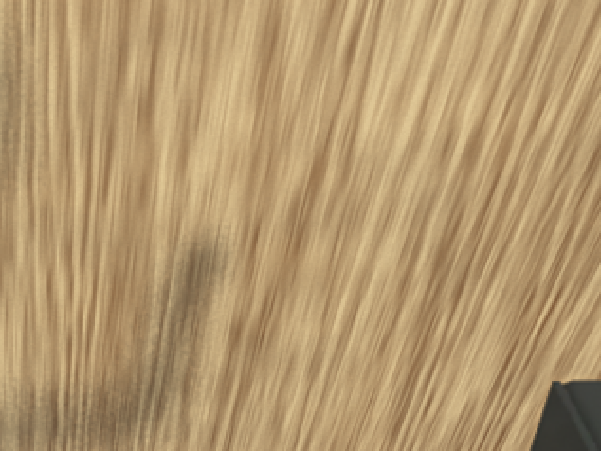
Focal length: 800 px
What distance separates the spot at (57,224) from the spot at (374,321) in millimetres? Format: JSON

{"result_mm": 113}

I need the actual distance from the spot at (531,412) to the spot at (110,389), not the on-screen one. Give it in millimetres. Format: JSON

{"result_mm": 159}

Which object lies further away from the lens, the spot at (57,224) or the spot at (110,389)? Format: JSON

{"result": "spot at (110,389)"}

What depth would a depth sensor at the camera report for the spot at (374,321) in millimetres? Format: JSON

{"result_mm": 284}

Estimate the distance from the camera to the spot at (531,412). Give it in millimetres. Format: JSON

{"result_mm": 320}

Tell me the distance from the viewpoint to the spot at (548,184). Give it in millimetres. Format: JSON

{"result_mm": 257}

